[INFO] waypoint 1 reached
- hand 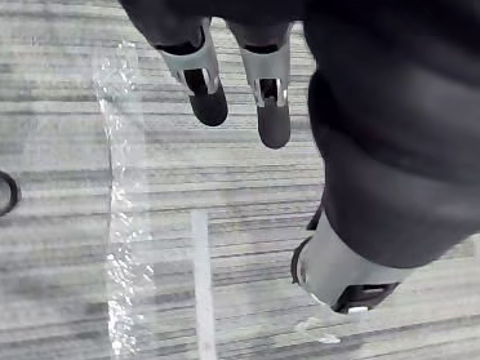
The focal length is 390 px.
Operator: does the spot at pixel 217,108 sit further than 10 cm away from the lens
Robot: yes
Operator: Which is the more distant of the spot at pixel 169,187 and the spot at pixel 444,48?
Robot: the spot at pixel 169,187
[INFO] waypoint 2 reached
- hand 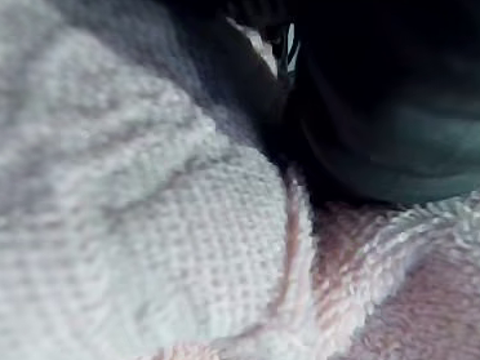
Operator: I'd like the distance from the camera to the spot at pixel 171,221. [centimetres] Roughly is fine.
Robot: approx. 7 cm
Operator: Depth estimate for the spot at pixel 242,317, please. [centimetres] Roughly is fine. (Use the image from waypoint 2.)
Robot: approx. 7 cm
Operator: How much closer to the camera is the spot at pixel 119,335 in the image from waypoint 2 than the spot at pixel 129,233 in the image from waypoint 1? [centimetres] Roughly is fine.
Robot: 48 cm
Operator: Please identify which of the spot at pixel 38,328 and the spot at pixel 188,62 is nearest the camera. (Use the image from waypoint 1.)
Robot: the spot at pixel 188,62
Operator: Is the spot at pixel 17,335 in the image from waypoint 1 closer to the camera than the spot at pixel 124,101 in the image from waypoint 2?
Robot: no
